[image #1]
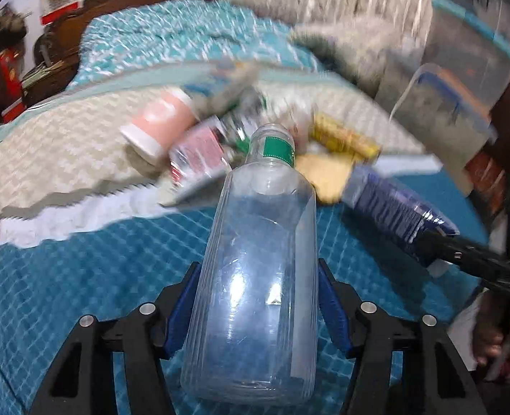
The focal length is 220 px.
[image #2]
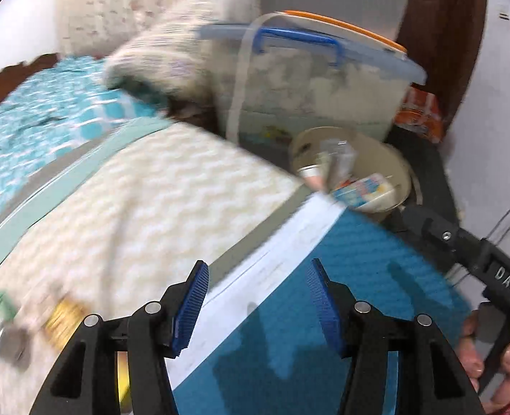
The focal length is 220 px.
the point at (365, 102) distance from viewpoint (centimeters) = 33.8
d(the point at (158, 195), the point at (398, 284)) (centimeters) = 29.7
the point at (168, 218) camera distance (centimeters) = 24.0
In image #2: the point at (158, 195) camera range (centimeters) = 26.2
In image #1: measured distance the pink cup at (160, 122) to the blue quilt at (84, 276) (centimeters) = 17.5
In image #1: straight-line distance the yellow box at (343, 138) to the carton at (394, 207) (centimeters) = 15.3
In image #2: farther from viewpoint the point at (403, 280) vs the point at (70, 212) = point at (70, 212)
